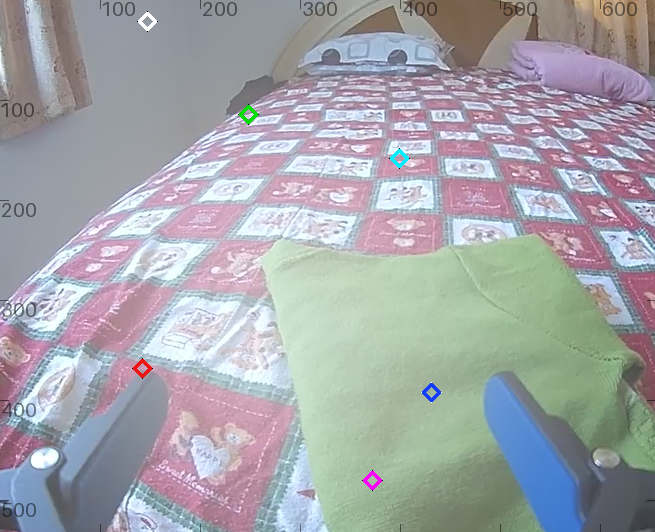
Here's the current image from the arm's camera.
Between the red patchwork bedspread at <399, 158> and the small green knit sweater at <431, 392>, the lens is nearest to the small green knit sweater.
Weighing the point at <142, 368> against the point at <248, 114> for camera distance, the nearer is the point at <142, 368>.
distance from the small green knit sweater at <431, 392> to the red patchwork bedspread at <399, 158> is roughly 481 mm
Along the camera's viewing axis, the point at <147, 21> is 1476 mm out.
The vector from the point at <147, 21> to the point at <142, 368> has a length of 1862 mm.
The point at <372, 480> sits 160 mm from the camera.
